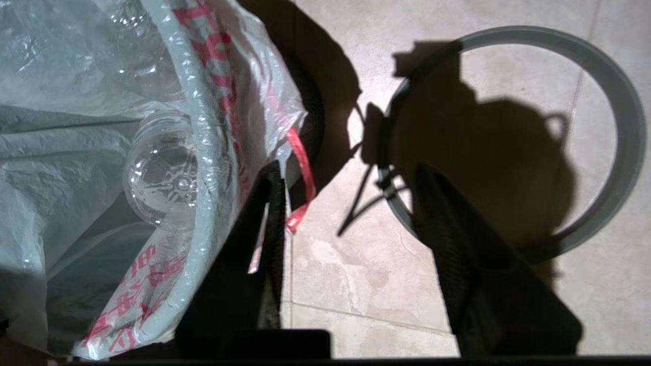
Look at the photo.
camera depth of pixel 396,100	37.1 cm.
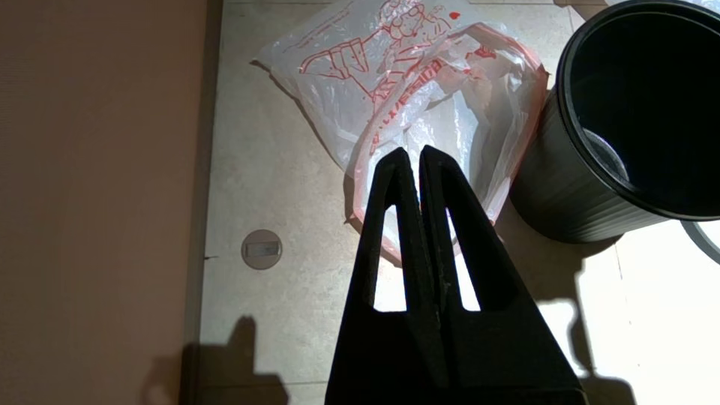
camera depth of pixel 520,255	75.4 cm.
